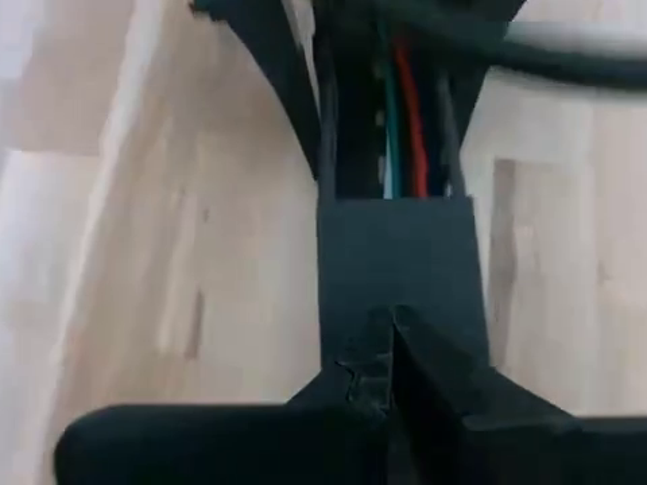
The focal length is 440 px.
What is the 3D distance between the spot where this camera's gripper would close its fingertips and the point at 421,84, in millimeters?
77

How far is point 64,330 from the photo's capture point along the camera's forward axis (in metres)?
0.194

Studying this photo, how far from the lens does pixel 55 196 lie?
206 mm

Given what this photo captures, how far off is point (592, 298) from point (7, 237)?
26.0cm

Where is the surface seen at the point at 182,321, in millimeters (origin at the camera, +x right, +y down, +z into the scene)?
(-61, 34, 193)

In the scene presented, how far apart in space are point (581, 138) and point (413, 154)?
118mm

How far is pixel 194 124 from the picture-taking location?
210mm

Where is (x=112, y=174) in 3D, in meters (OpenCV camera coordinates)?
(-0.098, -0.032, 0.207)

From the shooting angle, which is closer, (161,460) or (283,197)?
(161,460)

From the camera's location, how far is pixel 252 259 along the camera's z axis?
196 mm

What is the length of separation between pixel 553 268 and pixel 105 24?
0.246 metres

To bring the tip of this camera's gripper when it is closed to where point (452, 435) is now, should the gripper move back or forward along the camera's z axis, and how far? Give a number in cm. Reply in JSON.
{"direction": "back", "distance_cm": 4.8}

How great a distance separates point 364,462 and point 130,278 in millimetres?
185

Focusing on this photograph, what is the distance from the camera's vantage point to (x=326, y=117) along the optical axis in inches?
5.38

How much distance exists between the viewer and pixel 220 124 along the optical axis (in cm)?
20.9

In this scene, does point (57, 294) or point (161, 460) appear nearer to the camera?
point (161, 460)

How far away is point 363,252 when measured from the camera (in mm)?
114

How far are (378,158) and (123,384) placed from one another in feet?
0.471

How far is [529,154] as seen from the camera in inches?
7.81

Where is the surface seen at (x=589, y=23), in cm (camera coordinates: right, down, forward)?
(13.2, -10.9, 20.8)

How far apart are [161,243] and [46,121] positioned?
8.4 cm

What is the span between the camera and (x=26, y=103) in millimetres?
218

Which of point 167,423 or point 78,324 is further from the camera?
point 78,324

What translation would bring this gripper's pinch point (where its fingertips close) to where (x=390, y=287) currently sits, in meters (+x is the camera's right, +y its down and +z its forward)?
(0.000, -0.008, 0.002)

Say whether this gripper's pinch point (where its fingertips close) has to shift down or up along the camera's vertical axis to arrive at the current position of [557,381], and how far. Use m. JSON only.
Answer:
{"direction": "down", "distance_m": 0.038}
